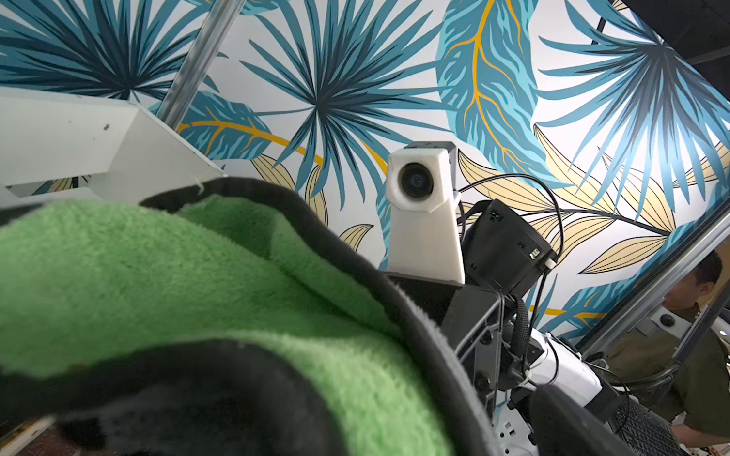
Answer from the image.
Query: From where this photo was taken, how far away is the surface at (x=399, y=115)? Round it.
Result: 67 cm.
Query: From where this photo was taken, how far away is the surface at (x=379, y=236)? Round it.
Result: 74 cm.
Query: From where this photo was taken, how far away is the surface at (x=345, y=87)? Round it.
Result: 68 cm.
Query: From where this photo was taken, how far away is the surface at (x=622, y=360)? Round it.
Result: 68 cm.
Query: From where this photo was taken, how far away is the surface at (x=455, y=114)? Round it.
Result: 65 cm.
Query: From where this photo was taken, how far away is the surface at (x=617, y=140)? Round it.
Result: 62 cm.
